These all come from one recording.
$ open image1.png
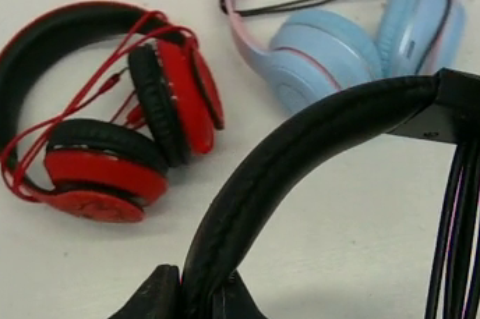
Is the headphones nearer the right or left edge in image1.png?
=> left
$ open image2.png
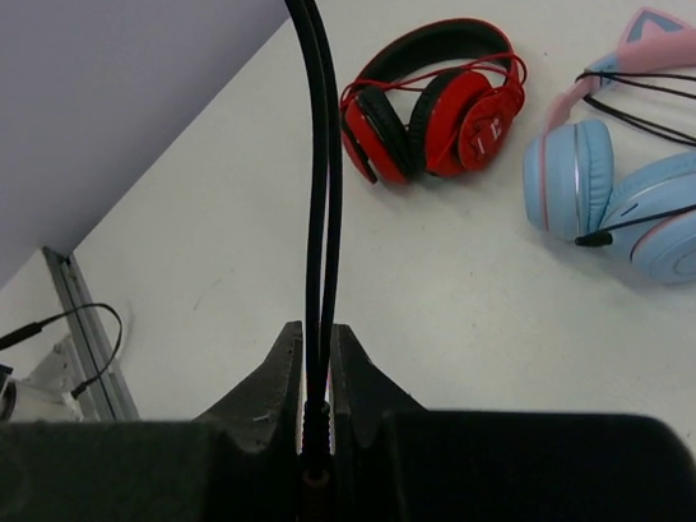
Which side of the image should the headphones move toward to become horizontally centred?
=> left
